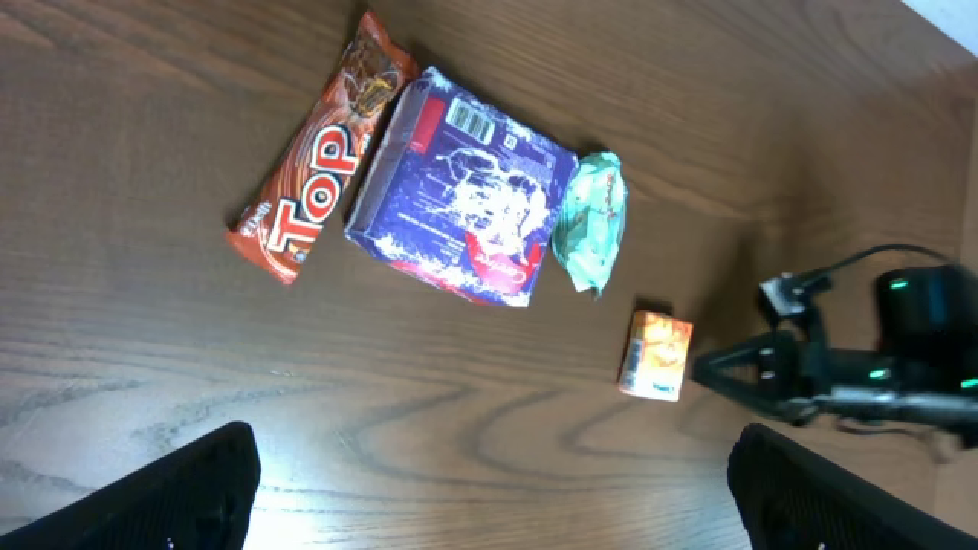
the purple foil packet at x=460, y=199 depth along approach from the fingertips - 0.236 meters
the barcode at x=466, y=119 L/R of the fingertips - Left
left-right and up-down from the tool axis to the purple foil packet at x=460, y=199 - Left 0.021 meters, down 0.024 meters
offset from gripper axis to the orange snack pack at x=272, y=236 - Left 0.134 meters, down 0.039 meters
